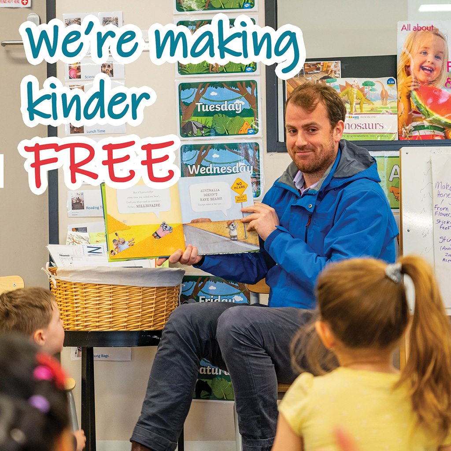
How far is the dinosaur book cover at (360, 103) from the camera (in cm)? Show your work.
Edges: (326, 83), (396, 83)
Real span ≈ 24.7 cm
Span in pixels = 396 - 326 = 70 px
Focal length ≈ 1210 px
Depth = focal length · real span / span in pixels = 1210 · 24.7 / 70 = 427.0 cm
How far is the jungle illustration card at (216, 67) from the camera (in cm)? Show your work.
Edges: (177, 64), (256, 64)
Real span ≈ 28.1 cm
Span in pixels = 256 - 177 = 79 px
Depth = focal length · real span / span in pixels = 1210 · 28.1 / 79 = 430.4 cm
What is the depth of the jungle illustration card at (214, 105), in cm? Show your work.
Edges: (178, 108), (257, 108)
Real span ≈ 28.0 cm
Span in pixels = 257 - 178 = 79 px
Depth = focal length · real span / span in pixels = 1210 · 28.0 / 79 = 428.9 cm
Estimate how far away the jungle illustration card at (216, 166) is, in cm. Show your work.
Edges: (180, 170), (261, 171)
Real span ≈ 28.5 cm
Span in pixels = √((261 - 180)² + (171 - 170)²) = 81 px
Depth = focal length · real span / span in pixels = 1210 · 28.5 / 81 = 425.7 cm
